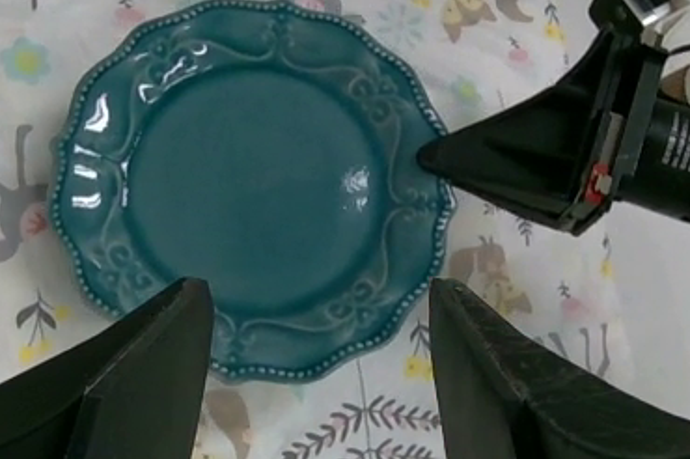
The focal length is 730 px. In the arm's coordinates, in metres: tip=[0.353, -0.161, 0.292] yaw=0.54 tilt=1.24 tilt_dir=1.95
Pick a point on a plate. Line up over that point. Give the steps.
Plate: at (250, 193)
Going straight down, the gripper lands at: (117, 389)
Offset right in the picture ≈ 0.050 m
Offset up in the picture ≈ 0.096 m
Picture right, in the arm's axes = (cos(yaw), sin(yaw)) = (cos(0.54), sin(0.54)) = (0.858, 0.514)
Picture up, in the arm's axes = (-sin(yaw), cos(yaw)) = (-0.514, 0.858)
Move = offset right × picture right + offset up × picture up = 0.050 × (0.858, 0.514) + 0.096 × (-0.514, 0.858) = (-0.006, 0.108) m
Goal = tip + move = (0.353, -0.161) + (-0.006, 0.108) = (0.347, -0.053) m
Length of the move = √((-0.006)² + 0.108²) = 0.108 m
Lined up already (within 0.02 m)? 0.108 ≥ 0.02, so no
